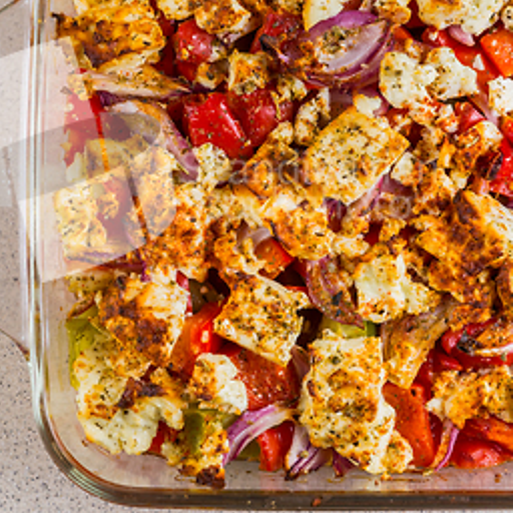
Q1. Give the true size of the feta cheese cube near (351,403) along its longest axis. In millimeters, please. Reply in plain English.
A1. Somewhere around 45 mm.

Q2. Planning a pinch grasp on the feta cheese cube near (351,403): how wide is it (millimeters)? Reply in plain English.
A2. The feta cheese cube near (351,403): about 27 mm.

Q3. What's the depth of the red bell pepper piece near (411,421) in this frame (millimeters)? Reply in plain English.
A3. It's about 352 mm away.

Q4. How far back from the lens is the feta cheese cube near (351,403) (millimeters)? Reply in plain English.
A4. It's roughly 341 mm from the lens.

